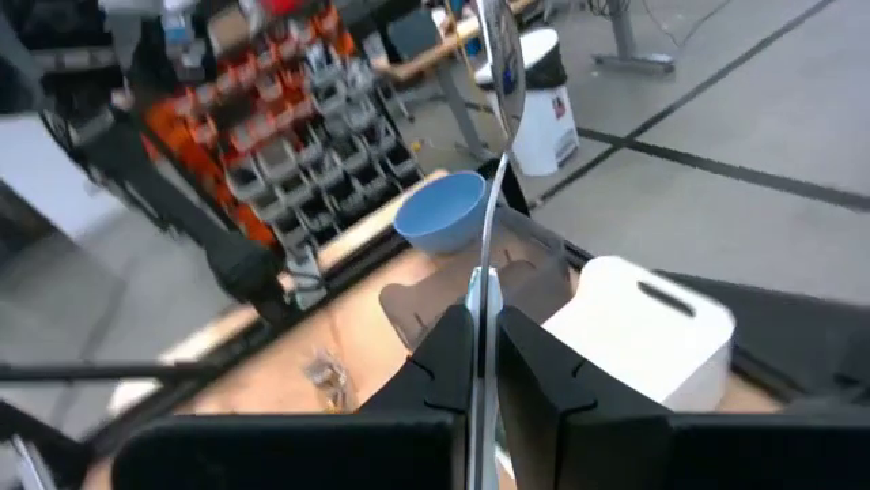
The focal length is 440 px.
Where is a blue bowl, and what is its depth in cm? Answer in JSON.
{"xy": [451, 198], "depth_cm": 69.6}
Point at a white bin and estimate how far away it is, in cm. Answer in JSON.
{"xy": [548, 140], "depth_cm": 221.3}
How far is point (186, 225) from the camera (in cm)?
62.1
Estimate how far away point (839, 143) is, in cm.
161.9
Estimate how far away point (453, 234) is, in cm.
60.7
